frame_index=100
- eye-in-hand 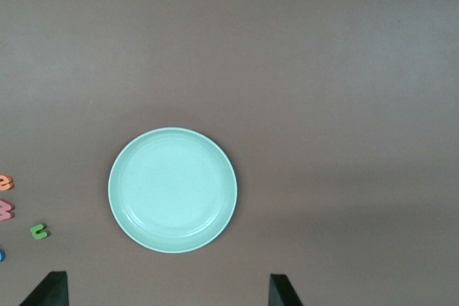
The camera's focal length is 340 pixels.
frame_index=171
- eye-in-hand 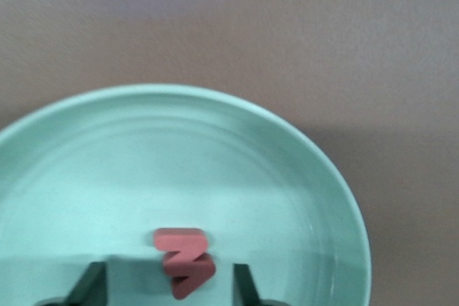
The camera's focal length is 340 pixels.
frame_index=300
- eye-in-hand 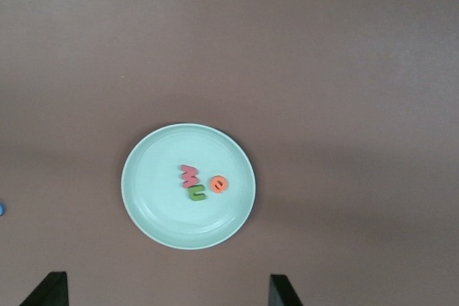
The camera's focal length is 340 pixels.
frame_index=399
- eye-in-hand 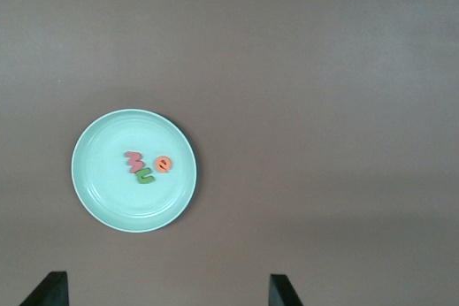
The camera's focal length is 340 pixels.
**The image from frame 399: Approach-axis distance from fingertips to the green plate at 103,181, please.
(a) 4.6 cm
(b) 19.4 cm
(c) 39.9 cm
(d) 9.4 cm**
(c)

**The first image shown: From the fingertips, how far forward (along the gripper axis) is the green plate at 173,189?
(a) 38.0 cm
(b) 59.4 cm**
(a)

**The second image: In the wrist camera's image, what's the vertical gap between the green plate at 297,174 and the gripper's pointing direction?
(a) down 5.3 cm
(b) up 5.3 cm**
(b)

